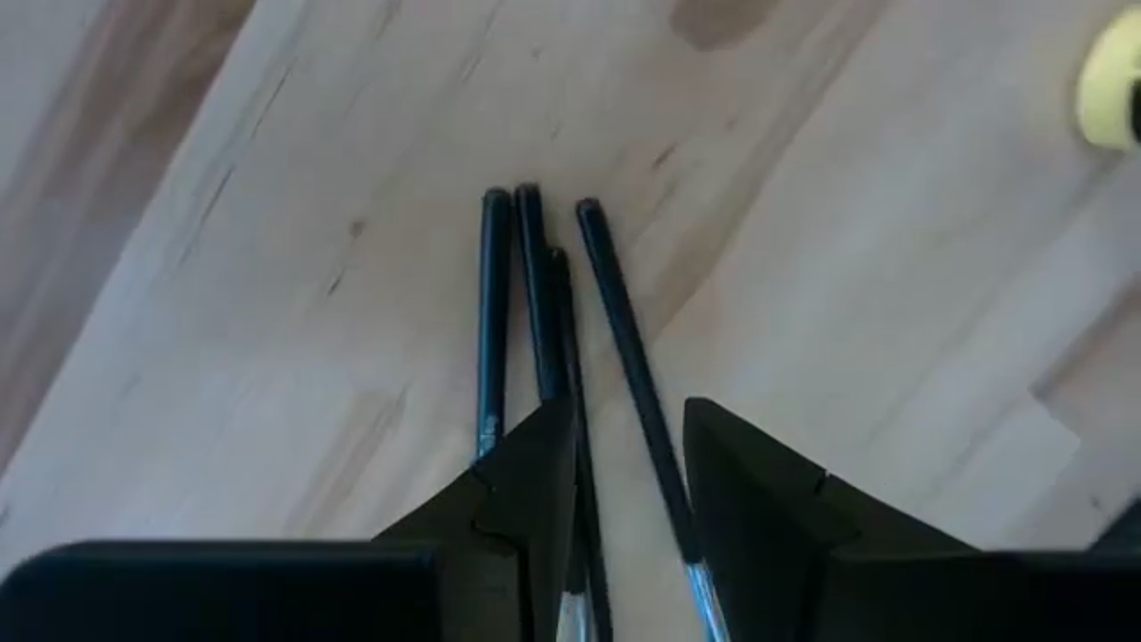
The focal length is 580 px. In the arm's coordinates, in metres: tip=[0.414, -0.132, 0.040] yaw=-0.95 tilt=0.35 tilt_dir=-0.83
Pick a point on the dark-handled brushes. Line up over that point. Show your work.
Dark-handled brushes: pixel (537, 305)
Going straight down, the gripper lands at: (583, 379)
Gap right in the image ≈ -0.012 m
Gap up in the image ≈ 0.020 m
Image right, in the arm's axes = (cos(yaw), sin(yaw)) = (cos(-0.95), sin(-0.95)) = (0.582, -0.813)
Image up, in the arm's axes = (-sin(yaw), cos(yaw)) = (0.813, 0.582)
Move = gap right × image right + gap up × image up = -0.012 × (0.582, -0.813) + 0.020 × (0.813, 0.582) = (0.009, 0.021) m
Goal = tip + move = (0.414, -0.132) + (0.009, 0.021) = (0.423, -0.111) m
Distance to move = √(0.009² + 0.021²) = 0.023 m
Already lined up (within 0.02 m)? 0.023 ≥ 0.02, so no
